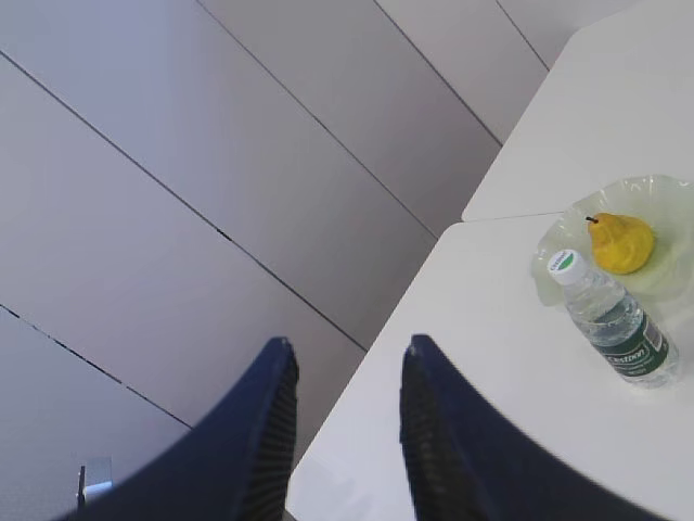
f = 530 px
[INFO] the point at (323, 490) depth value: 819 millimeters
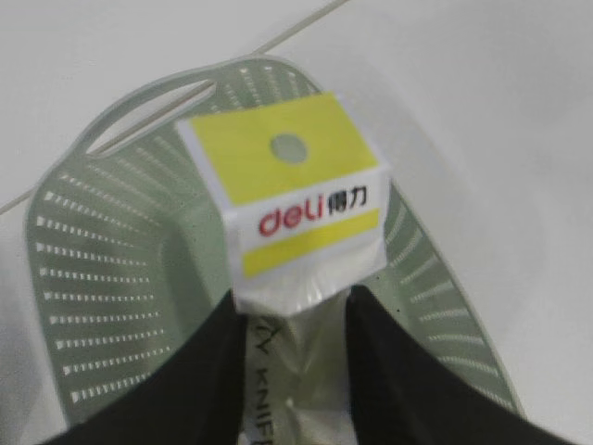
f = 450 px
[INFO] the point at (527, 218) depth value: 252 millimeters
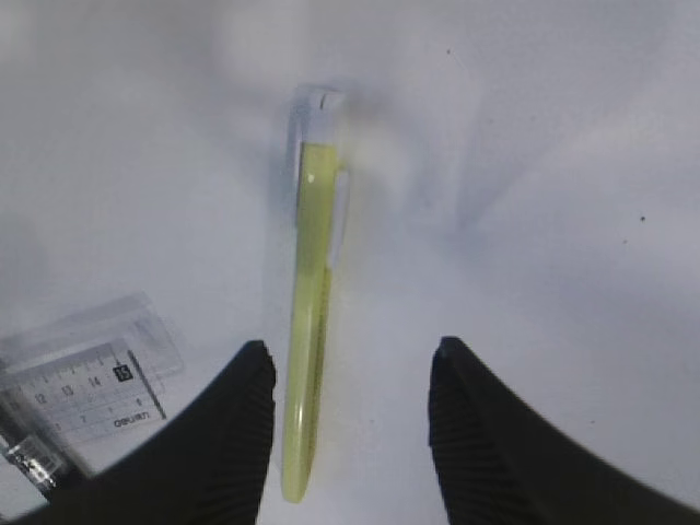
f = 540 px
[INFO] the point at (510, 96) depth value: 139 millimeters
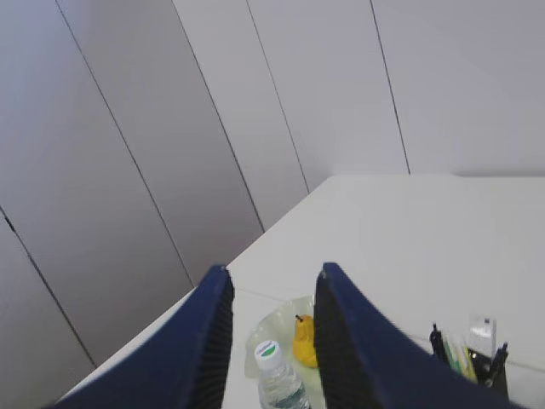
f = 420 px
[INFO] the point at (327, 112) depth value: 1379 millimeters
